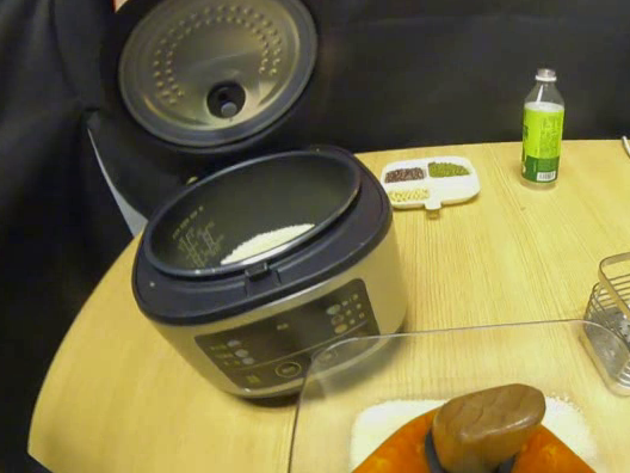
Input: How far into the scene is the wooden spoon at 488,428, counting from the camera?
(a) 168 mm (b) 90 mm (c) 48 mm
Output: (b) 90 mm
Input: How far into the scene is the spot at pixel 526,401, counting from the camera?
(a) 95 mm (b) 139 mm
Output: (a) 95 mm
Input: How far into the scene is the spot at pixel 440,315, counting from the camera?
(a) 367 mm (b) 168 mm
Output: (a) 367 mm
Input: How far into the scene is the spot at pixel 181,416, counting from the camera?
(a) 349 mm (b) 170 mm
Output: (a) 349 mm
